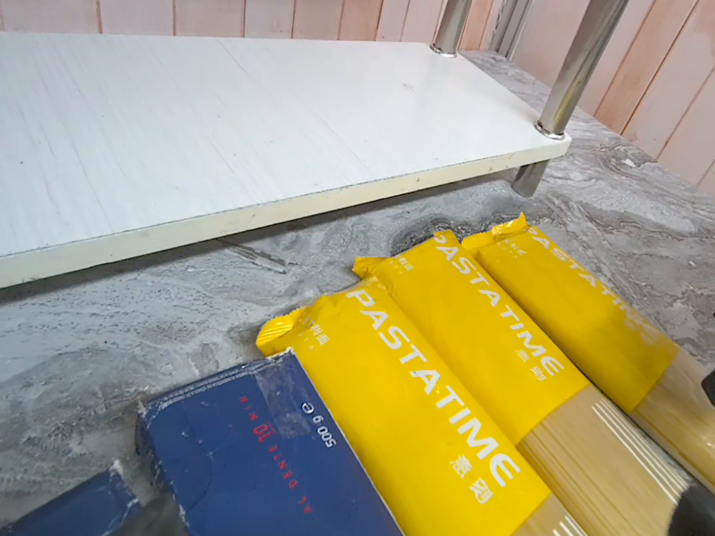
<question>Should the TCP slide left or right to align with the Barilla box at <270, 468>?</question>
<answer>left</answer>
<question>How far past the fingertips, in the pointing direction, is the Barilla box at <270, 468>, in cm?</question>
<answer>approximately 7.2 centimeters</answer>
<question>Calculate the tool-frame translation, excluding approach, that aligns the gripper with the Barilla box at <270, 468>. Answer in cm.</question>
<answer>left: 6.1 centimeters and down: 7.6 centimeters</answer>
